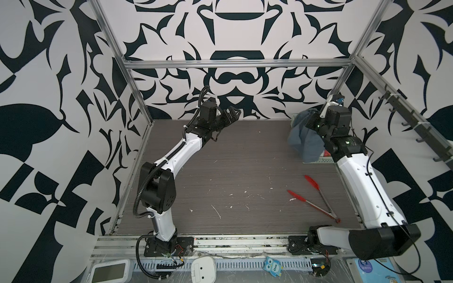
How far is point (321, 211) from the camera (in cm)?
84.0
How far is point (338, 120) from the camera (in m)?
0.522
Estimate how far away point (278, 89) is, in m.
1.109
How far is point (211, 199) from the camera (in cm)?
89.1
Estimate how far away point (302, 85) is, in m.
1.080
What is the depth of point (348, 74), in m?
0.987
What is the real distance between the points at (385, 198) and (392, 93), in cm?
50.7
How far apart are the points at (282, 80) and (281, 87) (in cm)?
4.9
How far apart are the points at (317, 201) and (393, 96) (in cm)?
54.9
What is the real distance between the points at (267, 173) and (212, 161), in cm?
31.1
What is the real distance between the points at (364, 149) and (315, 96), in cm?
74.9
